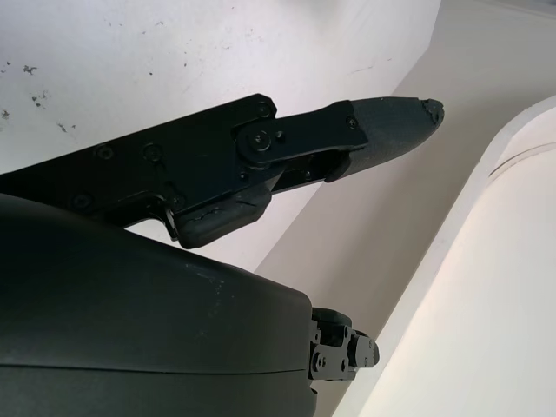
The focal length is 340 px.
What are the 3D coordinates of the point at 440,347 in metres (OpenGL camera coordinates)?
(0.338, -0.302, -0.740)

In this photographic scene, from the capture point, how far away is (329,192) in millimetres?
897

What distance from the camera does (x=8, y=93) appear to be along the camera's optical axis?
0.637ft

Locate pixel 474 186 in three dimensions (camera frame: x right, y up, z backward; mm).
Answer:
(390, 48, -699)

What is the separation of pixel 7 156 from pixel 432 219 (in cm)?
88.0

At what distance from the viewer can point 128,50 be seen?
0.24 meters

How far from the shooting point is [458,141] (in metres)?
0.96

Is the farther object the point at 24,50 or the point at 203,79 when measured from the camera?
the point at 203,79

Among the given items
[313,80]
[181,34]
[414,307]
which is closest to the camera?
[181,34]

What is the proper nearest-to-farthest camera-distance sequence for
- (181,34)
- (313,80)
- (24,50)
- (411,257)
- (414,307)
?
1. (24,50)
2. (181,34)
3. (313,80)
4. (414,307)
5. (411,257)

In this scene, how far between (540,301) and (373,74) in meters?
0.61

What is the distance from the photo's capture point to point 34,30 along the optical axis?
0.19 metres

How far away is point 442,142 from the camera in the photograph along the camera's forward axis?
96.5 cm

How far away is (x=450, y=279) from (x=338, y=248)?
272 mm

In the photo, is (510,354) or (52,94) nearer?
(52,94)

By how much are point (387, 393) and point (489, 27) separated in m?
1.07

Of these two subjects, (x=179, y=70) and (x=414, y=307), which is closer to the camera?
(x=179, y=70)

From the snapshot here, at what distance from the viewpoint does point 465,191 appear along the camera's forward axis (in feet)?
2.28

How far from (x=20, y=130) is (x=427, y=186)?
2.970 feet

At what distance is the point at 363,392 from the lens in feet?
1.87

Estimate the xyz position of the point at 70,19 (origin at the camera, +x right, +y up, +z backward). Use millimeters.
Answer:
(-128, 114, -202)

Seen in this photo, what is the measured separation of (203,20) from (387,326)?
0.55 meters

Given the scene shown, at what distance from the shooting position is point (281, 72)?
0.40 m
